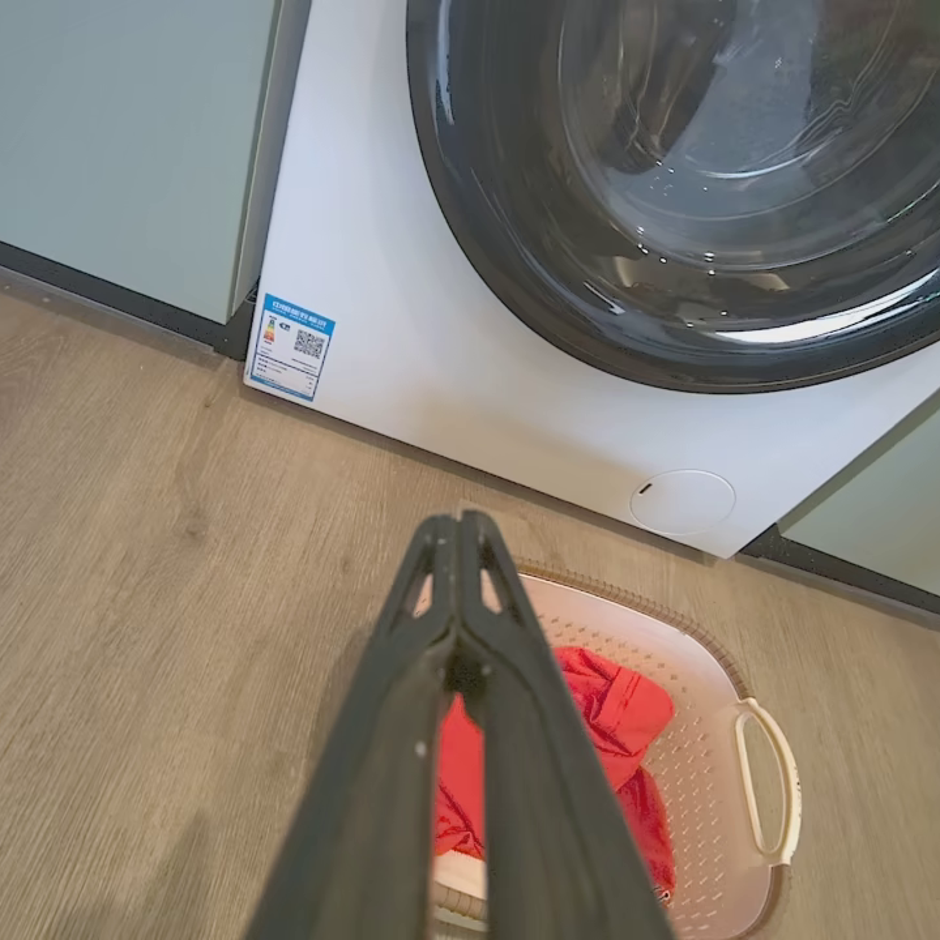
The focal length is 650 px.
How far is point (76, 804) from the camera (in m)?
0.41
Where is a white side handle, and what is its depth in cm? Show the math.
Location: (774, 853)
Edges: (757, 704), (785, 865)
Apparent size = √((785 − 757)² + (865 − 704)²) = 163 px
Real size ≈ 10.5 cm
Distance = focal length × real size ÷ apparent size = 650 × 10.5 ÷ 163 = 41.9 cm
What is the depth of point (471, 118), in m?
0.43
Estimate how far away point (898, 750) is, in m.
0.74
